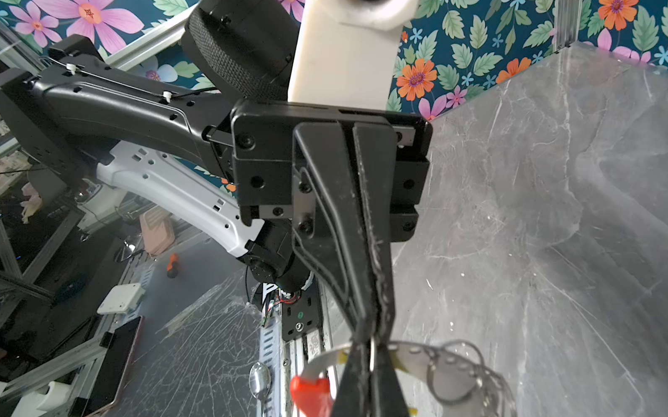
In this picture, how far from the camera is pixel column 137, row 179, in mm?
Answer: 369
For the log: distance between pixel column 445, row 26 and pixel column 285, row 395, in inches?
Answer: 29.0
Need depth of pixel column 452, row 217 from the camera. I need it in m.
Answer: 0.471
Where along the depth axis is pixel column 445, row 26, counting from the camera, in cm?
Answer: 59.8
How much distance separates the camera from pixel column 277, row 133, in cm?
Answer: 12.6
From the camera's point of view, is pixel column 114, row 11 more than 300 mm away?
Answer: yes
